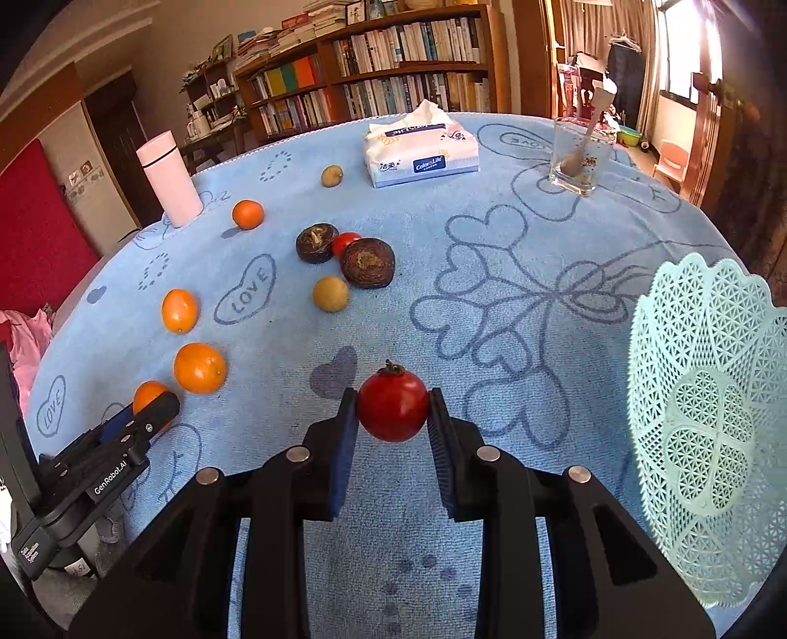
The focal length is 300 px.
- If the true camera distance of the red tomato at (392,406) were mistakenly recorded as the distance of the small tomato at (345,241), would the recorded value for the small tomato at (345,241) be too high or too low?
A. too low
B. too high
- A
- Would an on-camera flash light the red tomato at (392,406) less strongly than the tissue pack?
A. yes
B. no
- B
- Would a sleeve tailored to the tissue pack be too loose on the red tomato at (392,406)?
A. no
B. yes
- B
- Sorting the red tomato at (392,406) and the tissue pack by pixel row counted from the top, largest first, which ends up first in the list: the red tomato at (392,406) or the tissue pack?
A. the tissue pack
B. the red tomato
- B
